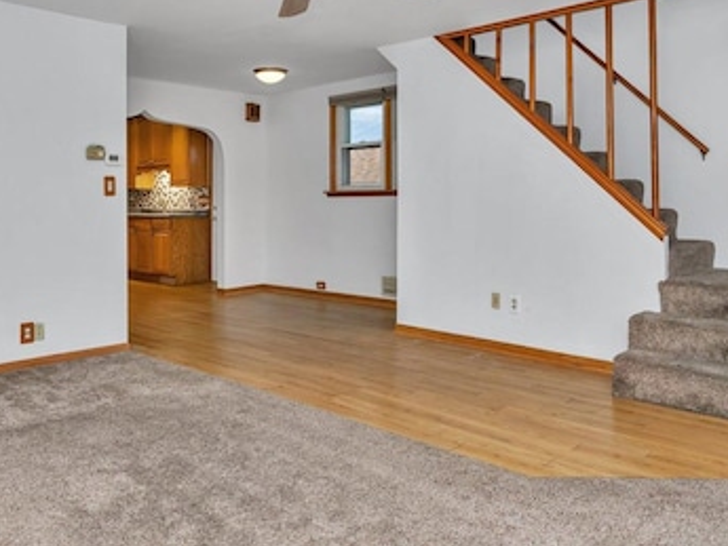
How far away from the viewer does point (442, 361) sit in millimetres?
4785

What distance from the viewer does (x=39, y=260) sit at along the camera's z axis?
14.1 feet

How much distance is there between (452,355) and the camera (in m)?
5.00

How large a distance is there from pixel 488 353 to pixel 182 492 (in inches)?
121

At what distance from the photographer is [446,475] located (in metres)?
2.77

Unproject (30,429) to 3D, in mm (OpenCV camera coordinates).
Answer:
(-1643, 768, 3101)

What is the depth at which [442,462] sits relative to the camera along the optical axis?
9.52ft

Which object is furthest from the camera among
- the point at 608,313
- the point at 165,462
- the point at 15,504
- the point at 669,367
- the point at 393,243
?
the point at 393,243

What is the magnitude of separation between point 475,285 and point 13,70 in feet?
12.1

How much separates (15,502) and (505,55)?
5071 mm

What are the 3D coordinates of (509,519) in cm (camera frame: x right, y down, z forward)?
(49, 85, 241)

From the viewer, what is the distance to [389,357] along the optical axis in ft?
16.0

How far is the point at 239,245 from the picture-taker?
788 centimetres

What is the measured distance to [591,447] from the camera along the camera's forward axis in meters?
3.17

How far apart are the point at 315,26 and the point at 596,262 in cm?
261

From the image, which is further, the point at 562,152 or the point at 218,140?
the point at 218,140

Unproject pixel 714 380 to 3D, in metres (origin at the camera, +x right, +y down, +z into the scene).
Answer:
(1.80, 0.55, 3.68)

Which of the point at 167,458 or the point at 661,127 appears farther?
the point at 661,127

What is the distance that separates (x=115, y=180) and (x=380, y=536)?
11.4ft

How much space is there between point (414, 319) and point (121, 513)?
363 centimetres

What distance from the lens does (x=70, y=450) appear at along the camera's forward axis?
9.36 feet

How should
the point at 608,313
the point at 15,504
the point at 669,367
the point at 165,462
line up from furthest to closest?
1. the point at 608,313
2. the point at 669,367
3. the point at 165,462
4. the point at 15,504
